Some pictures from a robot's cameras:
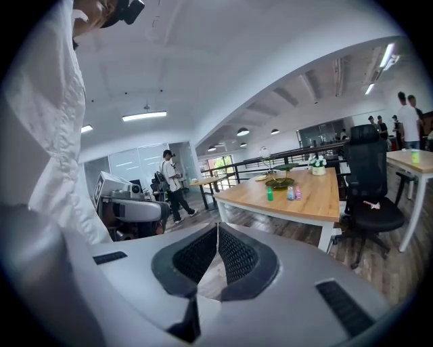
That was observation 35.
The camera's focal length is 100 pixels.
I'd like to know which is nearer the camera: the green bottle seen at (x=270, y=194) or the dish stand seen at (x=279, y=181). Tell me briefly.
The green bottle, it seems.
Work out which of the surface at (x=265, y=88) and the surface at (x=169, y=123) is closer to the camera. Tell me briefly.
The surface at (x=265, y=88), by the look of it.
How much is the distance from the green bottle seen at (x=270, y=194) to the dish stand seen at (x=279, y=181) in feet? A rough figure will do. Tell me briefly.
Looks like 1 ft.
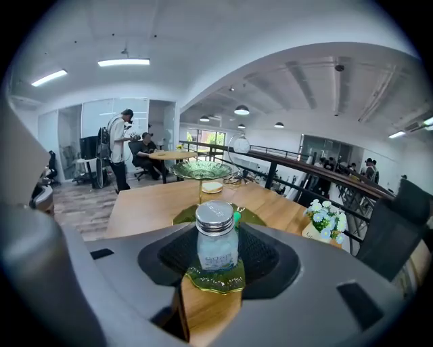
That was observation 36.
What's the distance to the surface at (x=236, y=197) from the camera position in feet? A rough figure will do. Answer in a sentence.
It's 2 ft away.
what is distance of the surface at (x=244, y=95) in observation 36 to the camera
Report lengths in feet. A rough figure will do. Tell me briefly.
Maybe 12 ft.
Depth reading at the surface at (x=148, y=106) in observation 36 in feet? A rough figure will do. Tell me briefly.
Roughly 8 ft.
